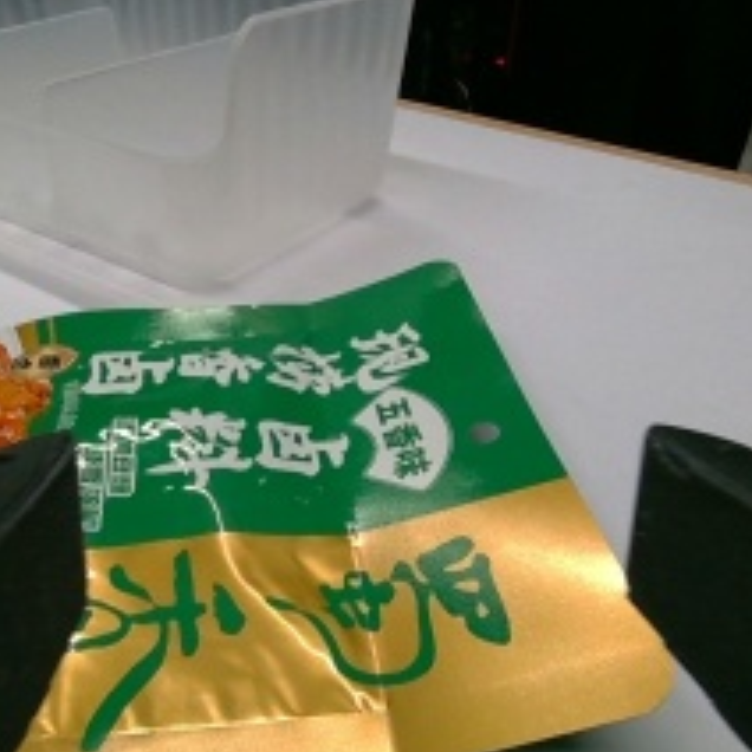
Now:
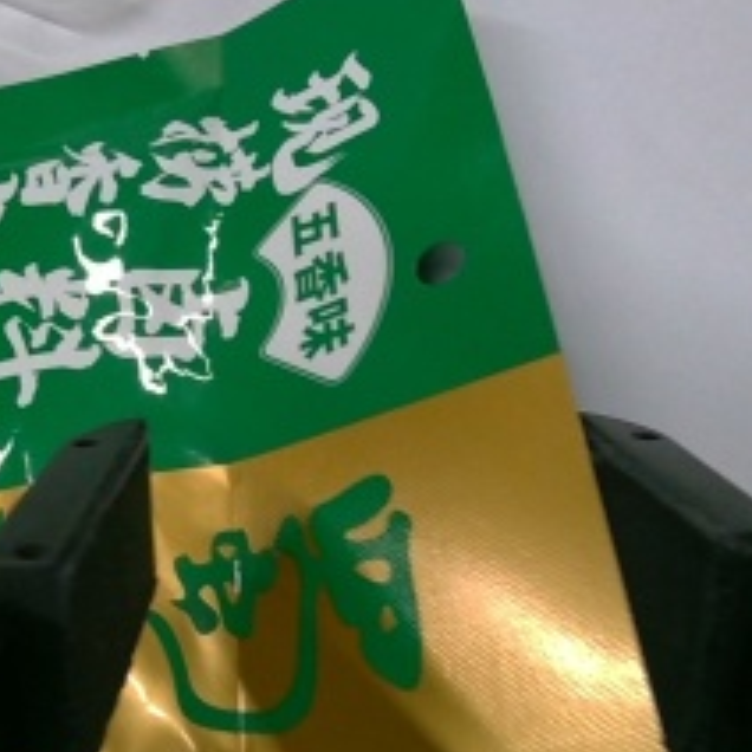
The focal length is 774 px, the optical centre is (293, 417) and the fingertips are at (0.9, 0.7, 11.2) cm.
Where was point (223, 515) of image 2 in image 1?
[351, 562]
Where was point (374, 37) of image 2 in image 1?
[419, 316]
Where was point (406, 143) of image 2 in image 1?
[450, 372]
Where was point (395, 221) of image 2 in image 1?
[450, 410]
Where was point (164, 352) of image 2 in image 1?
[296, 469]
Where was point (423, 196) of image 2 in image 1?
[467, 399]
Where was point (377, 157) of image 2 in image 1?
[432, 377]
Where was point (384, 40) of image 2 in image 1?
[427, 319]
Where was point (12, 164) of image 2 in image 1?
[165, 352]
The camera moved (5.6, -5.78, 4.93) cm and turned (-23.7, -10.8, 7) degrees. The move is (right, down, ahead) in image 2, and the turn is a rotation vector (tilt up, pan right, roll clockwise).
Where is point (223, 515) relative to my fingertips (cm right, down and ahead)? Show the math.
Same point in image 1: (351, 562)
Lens distortion: small
With the camera's turn undone = (351, 562) rotated by (23.7, 10.8, -7) degrees = (503, 218)
Shift in y = 218 − 515 = -297 px
Pixels from centre = 218 − 417 = -199 px
Depth = (focal length × move down − pixels from centre × move ahead) / shift = (774 × (-5.78) − (-199) × 4.93) / (-297) = (-4473.72 − (-981.07)) / (-297) = -3492.65 / (-297) = 11.8 cm
Right of the camera = (x − centre x) × depth / focal length = (223 − 293) × 11.8 / 774 = -1.1 cm
Down from the camera = (y − centre y) × depth / focal length = (515 − 417) × 11.8 / 774 = 1.5 cm
Offset = (right, down, depth) − fingertips = (-1.1, 1.5, 11.8) − (0.9, 0.7, 11.2) = (-2.0, 0.8, 0.6) cm
If I closed now, would that point be between the fingertips? yes
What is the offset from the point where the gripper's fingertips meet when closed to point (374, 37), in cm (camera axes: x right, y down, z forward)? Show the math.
Same point in image 1: (419, 316)
Lens distortion: small
With the camera's turn undone = (419, 316) rotated by (23.7, 10.8, -7) degrees = (574, -97)
Shift in x = 574 − 374 = 200 px
Pixels from centre = 574 − 293 = 281 px
Depth = (focal length × move right − pixels from centre × move ahead) / shift = (774 × 5.6 − 281 × 4.93) / 200 = (4334.4 − 1385.33) / 200 = 2949.07 / 200 = 14.7 cm
Right of the camera = (x − centre x) × depth / focal length = (374 − 293) × 14.7 / 774 = 1.5 cm
Down from the camera = (y − centre y) × depth / focal length = (37 − 417) × 14.7 / 774 = -7.2 cm
Offset = (right, down, depth) − fingertips = (1.5, -7.2, 14.7) − (0.9, 0.7, 11.2) = (0.6, -7.9, 3.5) cm
If I closed now, would that point be between the fingertips? no
